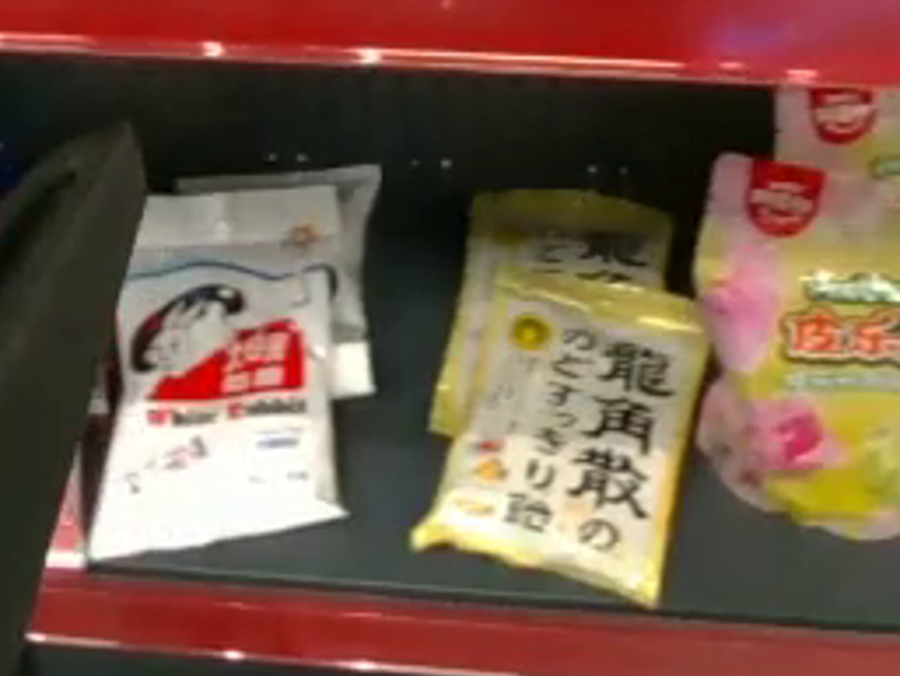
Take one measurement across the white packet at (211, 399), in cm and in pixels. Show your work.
True span ≈ 20.9 cm
Endpoints: (207, 196), (215, 540)
Apparent span = sqrt((215 - 207)^2 + (540 - 196)^2) = 344 px
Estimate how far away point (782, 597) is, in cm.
60.7
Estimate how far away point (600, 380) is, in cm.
66.9
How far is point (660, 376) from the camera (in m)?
0.674
